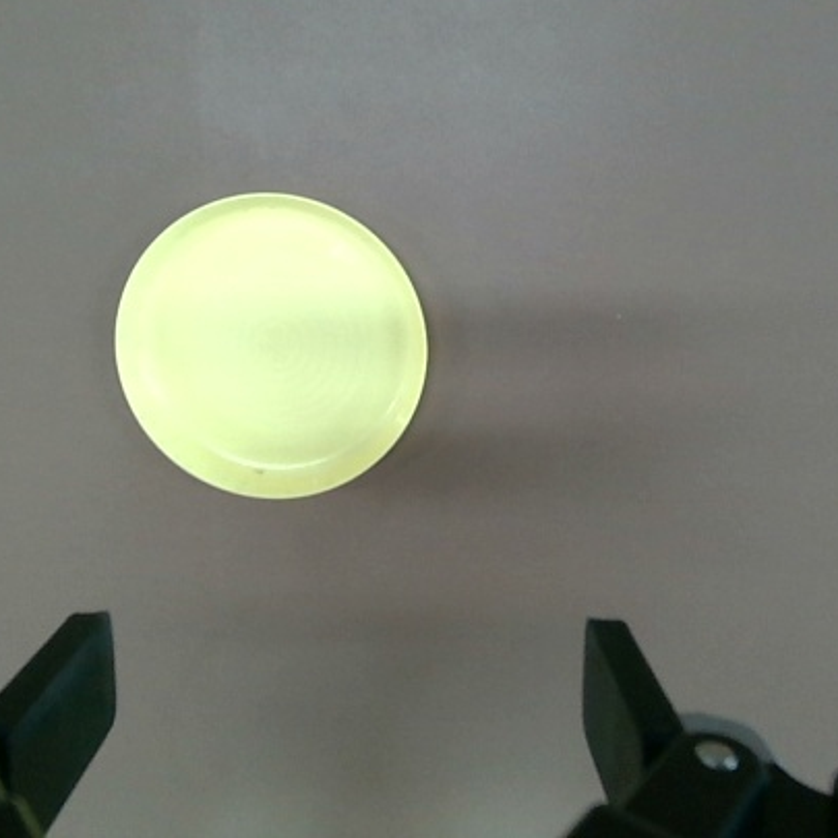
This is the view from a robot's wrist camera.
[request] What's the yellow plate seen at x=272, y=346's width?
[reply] roughly 188 mm
